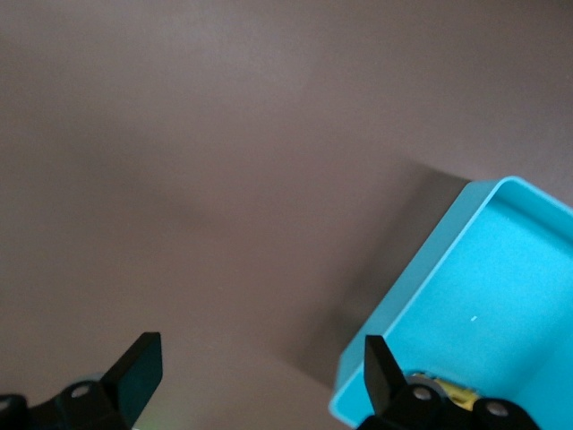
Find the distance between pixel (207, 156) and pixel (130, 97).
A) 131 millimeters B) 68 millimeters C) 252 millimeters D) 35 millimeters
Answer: A
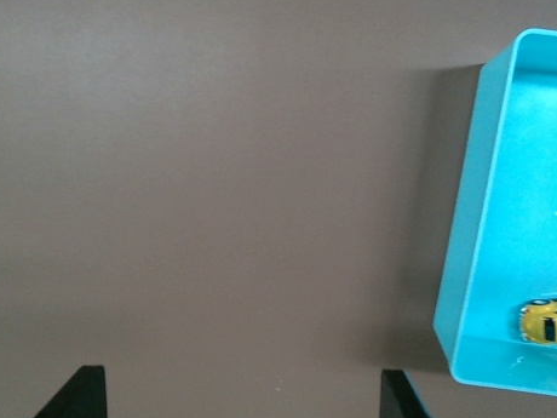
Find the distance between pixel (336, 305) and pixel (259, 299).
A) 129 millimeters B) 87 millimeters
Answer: B
